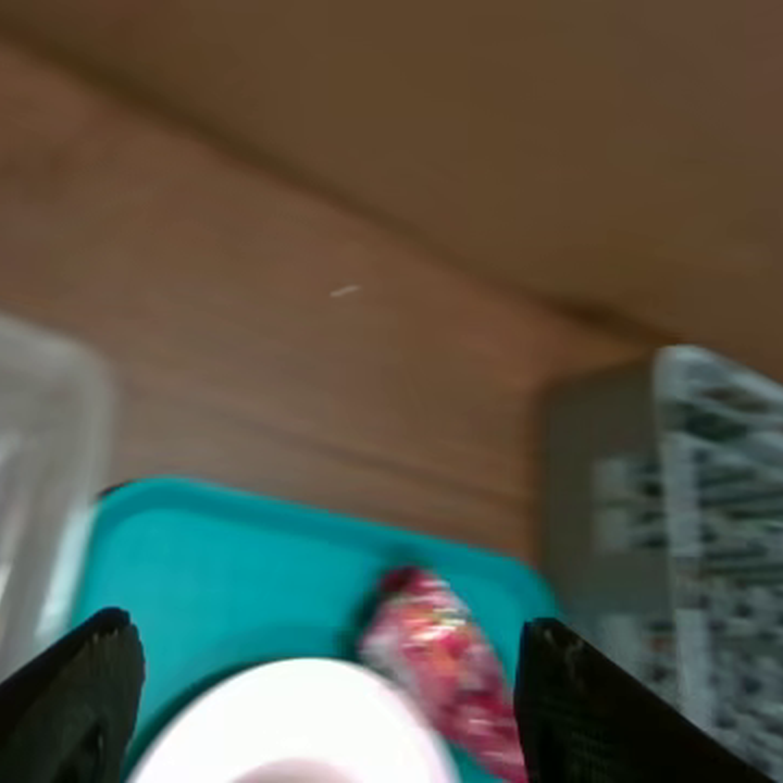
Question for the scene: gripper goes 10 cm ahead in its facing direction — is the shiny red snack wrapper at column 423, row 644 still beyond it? yep
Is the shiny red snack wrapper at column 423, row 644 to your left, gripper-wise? nope
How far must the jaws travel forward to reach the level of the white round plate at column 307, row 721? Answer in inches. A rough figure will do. 7 in
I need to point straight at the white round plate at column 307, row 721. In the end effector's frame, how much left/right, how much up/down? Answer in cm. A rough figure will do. left: 1 cm and down: 23 cm
